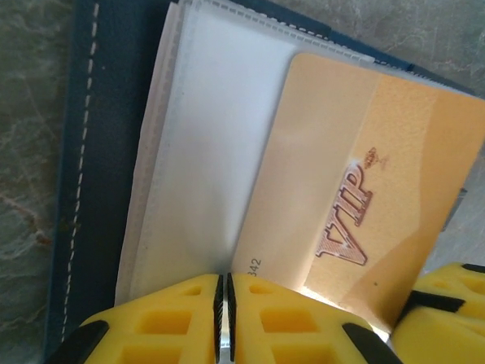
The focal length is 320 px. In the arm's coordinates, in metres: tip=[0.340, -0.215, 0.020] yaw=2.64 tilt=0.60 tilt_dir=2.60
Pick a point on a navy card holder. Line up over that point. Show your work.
Navy card holder: at (106, 136)
Spot straight below the gripper: (211, 273)
Gap right in the image ≈ -0.023 m
Gap up in the image ≈ 0.050 m
Image right, in the arm's axes = (cos(yaw), sin(yaw)) = (cos(2.64), sin(2.64)) = (-0.877, 0.481)
Image up, in the arm's axes = (-sin(yaw), cos(yaw)) = (-0.481, -0.877)
Move = gap right × image right + gap up × image up = -0.023 × (-0.877, 0.481) + 0.050 × (-0.481, -0.877) = (-0.004, -0.055) m
Target = tip + move = (0.340, -0.215) + (-0.004, -0.055) = (0.336, -0.270) m
Length of the move = √((-0.004)² + (-0.055)²) = 0.055 m
Lined up to begin with (within 0.02 m)? 0.055 ≥ 0.02, so no
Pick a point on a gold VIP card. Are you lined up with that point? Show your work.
Gold VIP card: at (355, 193)
Spot straight below the gripper: (211, 273)
Gap right in the image ≈ 0.033 m
Gap up in the image ≈ 0.029 m
Image right, in the arm's axes = (cos(yaw), sin(yaw)) = (cos(2.64), sin(2.64)) = (-0.877, 0.481)
Image up, in the arm's axes = (-sin(yaw), cos(yaw)) = (-0.481, -0.877)
Move = gap right × image right + gap up × image up = 0.033 × (-0.877, 0.481) + 0.029 × (-0.481, -0.877) = (-0.043, -0.010) m
Target = tip + move = (0.340, -0.215) + (-0.043, -0.010) = (0.297, -0.225) m
Length of the move = √((-0.043)² + (-0.010)²) = 0.044 m
Lined up (within 0.02 m)? 0.044 ≥ 0.02, so no
